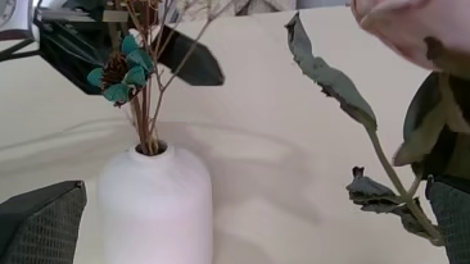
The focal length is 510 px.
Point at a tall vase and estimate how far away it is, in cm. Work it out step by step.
Pixel: (154, 198)
Opposite edges: (101, 225), (212, 221)
Size in the image = sqrt((212 - 101)**2 + (225 - 221)**2) = 111 px
Actual size ~ 7.1 cm
Depth = focal length * actual size / size in the image = 510 * 7.1 / 111 = 32.6 cm
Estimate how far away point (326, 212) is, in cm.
42.7
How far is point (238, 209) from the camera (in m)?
0.429
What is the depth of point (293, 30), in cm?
22.6
